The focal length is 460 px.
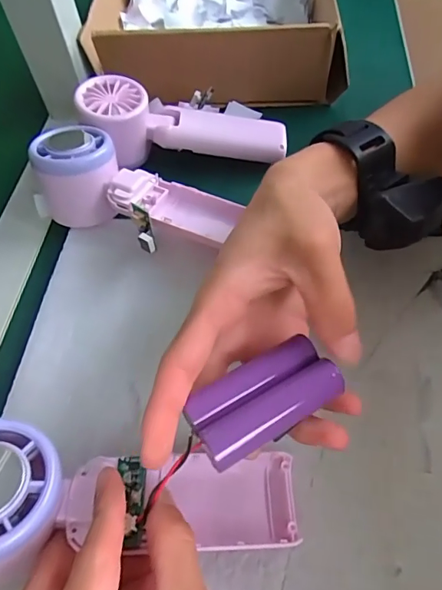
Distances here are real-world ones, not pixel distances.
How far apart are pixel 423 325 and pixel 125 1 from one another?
0.437 meters

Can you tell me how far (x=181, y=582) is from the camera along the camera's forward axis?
18.1 centimetres

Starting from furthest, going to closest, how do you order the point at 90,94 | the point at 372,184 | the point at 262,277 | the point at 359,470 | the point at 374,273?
the point at 90,94
the point at 374,273
the point at 372,184
the point at 359,470
the point at 262,277

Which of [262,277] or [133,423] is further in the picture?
[133,423]

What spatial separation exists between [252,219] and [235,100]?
238mm

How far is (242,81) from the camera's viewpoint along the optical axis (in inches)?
15.47

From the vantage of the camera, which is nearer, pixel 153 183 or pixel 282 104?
pixel 153 183

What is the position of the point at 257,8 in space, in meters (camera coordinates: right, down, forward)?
(0.038, -0.301, 0.461)

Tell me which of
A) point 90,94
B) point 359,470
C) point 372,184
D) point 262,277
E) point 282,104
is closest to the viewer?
point 262,277

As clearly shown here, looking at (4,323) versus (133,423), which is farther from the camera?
(4,323)

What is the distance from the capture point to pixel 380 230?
0.823 feet

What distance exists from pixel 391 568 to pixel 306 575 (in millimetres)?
41

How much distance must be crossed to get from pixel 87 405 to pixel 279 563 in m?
0.130

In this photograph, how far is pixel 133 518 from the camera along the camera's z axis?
212 mm

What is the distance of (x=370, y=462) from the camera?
9.67 inches

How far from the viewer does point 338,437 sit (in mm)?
201

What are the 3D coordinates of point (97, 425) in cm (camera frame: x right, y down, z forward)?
(-6.7, 7.1, 26.1)

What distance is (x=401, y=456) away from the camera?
246mm

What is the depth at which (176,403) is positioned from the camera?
19.2cm

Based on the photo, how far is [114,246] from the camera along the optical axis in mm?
331

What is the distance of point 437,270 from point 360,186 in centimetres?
9.0

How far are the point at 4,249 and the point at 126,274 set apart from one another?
0.311 feet

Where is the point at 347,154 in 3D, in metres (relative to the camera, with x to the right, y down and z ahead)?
(0.076, -0.085, 0.265)
